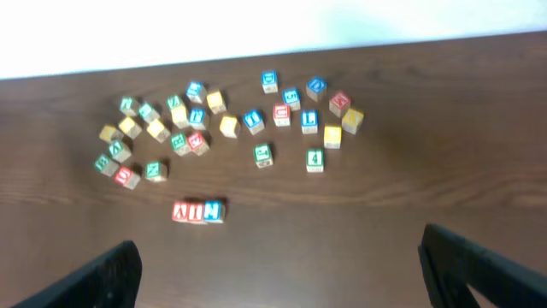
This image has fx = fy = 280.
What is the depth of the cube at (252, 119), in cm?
57.3
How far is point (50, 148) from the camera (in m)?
0.648
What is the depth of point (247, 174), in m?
0.540
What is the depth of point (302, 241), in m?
0.476
